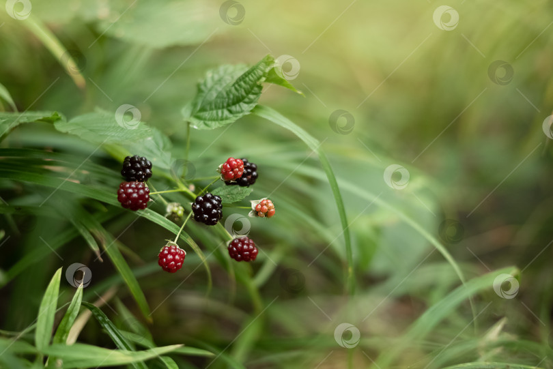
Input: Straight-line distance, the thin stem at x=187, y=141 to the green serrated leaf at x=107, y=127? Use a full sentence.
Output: In the real scene, the thin stem at x=187, y=141 and the green serrated leaf at x=107, y=127 are separated by 1.3 inches, point to point.
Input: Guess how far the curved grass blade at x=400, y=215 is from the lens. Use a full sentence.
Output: The distance between the camera and the curved grass blade at x=400, y=215 comes out to 10.4 inches.
